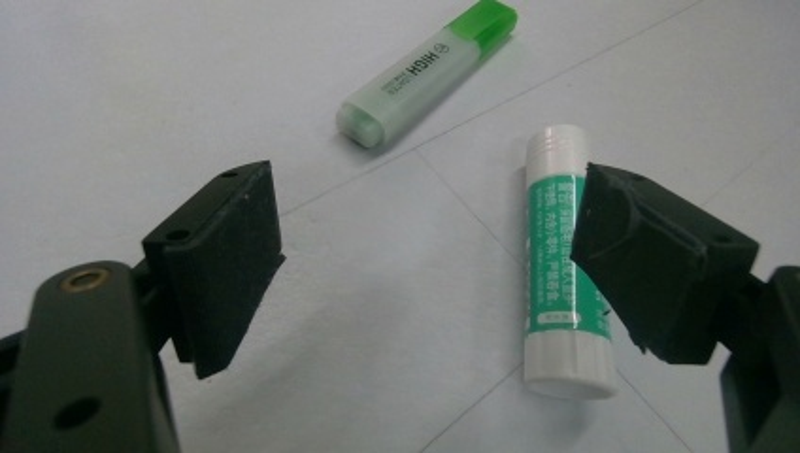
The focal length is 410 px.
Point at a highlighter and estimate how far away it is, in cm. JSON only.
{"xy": [387, 106], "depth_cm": 16.9}
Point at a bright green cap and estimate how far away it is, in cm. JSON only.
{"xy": [483, 23], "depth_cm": 20.5}
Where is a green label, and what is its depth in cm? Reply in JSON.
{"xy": [568, 302], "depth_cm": 12.1}
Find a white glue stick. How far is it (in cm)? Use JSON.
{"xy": [570, 372], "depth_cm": 11.1}
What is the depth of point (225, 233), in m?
0.078
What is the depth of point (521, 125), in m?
0.190
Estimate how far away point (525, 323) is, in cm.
14.2
